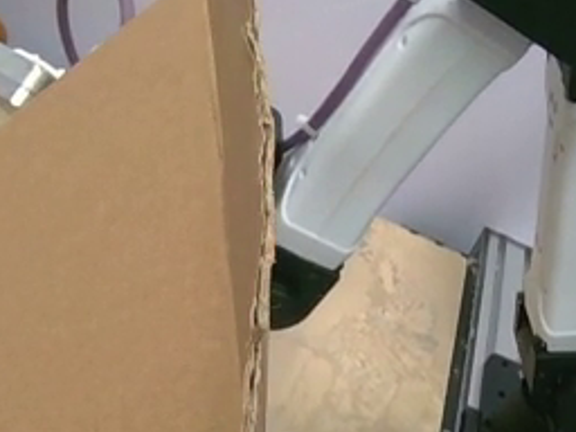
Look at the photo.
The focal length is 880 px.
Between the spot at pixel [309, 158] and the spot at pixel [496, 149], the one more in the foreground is the spot at pixel [309, 158].
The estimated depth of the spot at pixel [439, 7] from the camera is 43.6 cm.
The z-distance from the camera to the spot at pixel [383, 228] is 87.8 cm.
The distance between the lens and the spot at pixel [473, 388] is 72.1 cm.
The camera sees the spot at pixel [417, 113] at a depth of 46.8 cm.
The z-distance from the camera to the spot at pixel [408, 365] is 72.8 cm.
